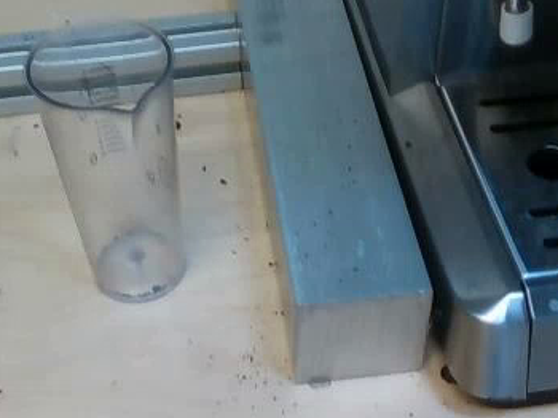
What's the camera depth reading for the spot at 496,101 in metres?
0.404 meters

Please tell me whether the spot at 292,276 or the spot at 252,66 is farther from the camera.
The spot at 252,66

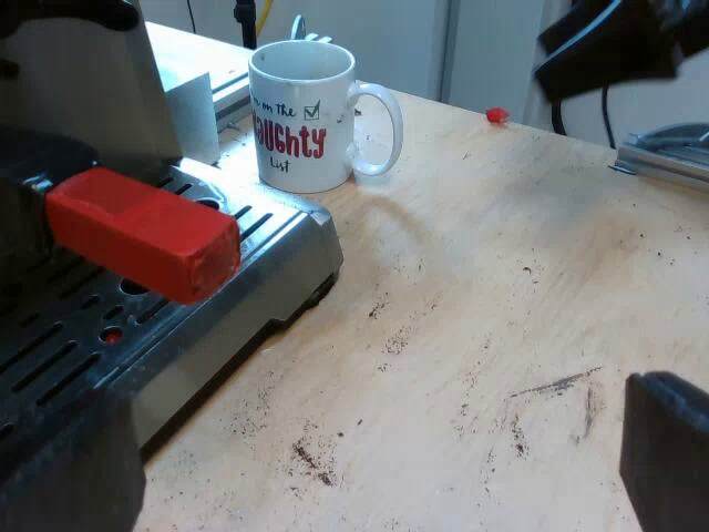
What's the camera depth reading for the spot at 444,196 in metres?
0.540 meters

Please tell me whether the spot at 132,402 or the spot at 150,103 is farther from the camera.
The spot at 150,103

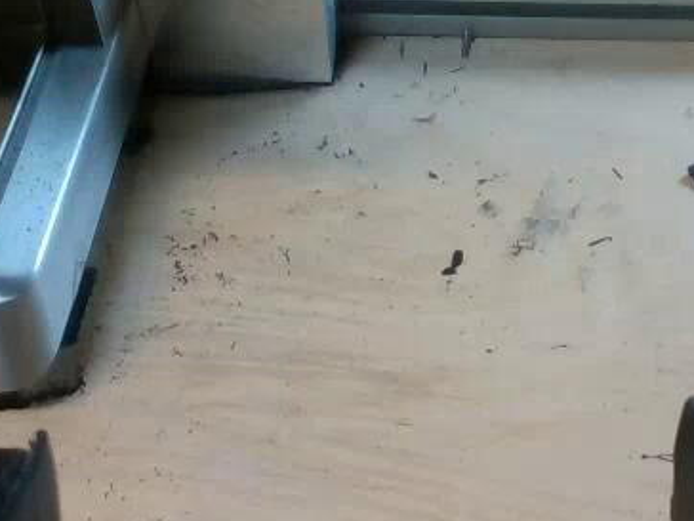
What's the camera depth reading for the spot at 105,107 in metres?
0.440 meters

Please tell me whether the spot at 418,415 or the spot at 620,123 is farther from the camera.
The spot at 620,123

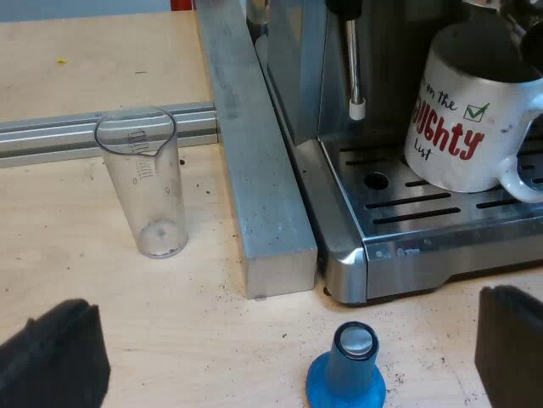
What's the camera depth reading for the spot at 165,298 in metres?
0.372 meters

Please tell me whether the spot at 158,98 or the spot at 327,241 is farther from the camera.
The spot at 158,98

